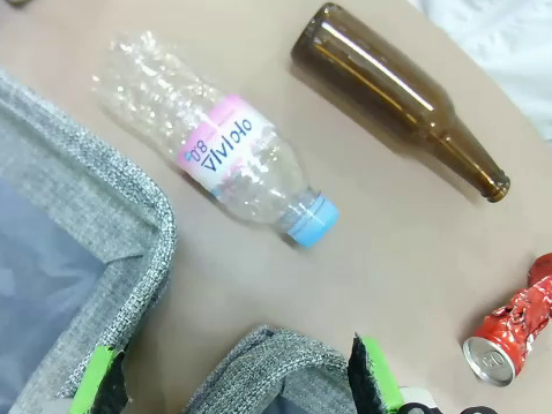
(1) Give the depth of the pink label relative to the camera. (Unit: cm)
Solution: about 24.2 centimetres
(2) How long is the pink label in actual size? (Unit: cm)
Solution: about 5.6 centimetres
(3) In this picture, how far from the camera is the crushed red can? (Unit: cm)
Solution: about 25.8 centimetres
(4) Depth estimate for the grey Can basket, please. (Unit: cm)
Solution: about 17.9 centimetres
